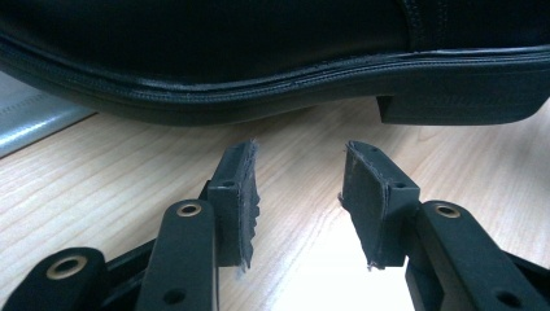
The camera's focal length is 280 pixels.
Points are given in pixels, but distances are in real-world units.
The point at (340, 138) to the point at (293, 64), how far? Reply in plain English.
My estimate is 9.7 cm.

The point at (423, 147) to the point at (260, 241), how far? Reply in plain English.
My estimate is 14.6 cm.

The point at (300, 61) to the point at (289, 222), how far? Reply in plain English.
My estimate is 9.0 cm.

Tell me the distance from the camera to the point at (423, 147). Reply in plain English.
The camera is 21.4 cm from the point at (423, 147).

depth of the point at (69, 188) relative to the point at (300, 61), how much more
Reply in plain English.
Roughly 2.9 cm farther from the camera.

Say which is nearer to the lens: the point at (340, 138) or the point at (260, 241). Reply in plain English.
The point at (260, 241) is nearer.

Please compare the point at (293, 64) and the point at (289, 222) and say which is nearer to the camera. Reply in plain English.
The point at (293, 64) is nearer the lens.

